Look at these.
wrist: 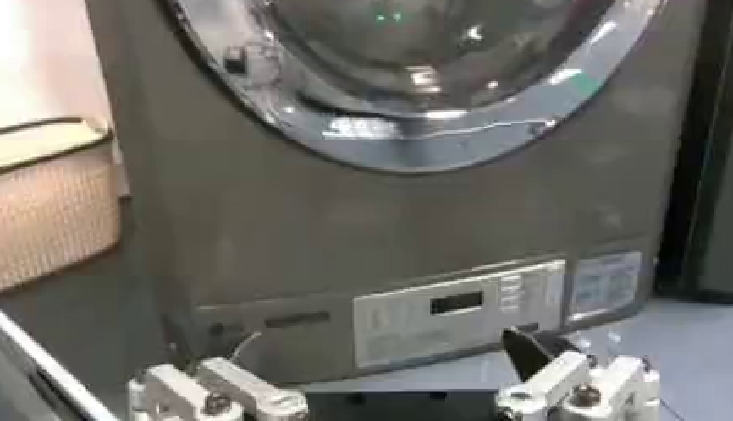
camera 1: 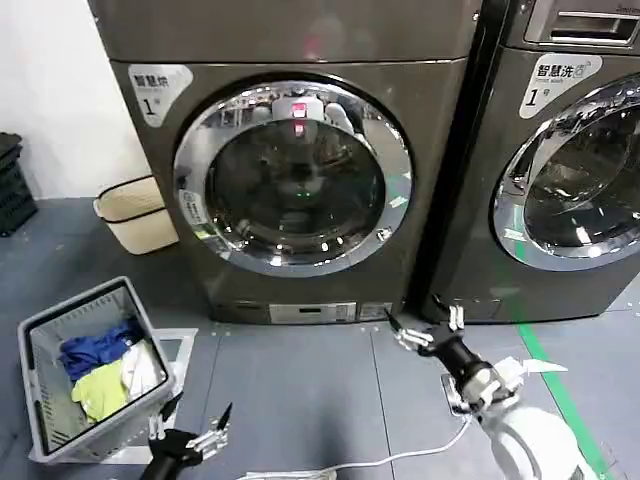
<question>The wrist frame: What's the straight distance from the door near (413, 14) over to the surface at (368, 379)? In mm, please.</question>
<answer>447 millimetres</answer>
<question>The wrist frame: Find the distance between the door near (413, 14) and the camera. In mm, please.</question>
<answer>582 millimetres</answer>
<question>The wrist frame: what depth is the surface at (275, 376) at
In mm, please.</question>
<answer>694 millimetres</answer>
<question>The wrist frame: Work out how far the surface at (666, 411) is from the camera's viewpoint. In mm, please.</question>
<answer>643 millimetres</answer>
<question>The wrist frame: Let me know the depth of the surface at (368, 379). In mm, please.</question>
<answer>720 millimetres</answer>
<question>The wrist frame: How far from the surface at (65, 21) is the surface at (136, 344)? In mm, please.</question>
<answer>844 millimetres</answer>
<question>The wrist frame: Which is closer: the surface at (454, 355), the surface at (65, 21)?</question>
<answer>The surface at (454, 355)</answer>
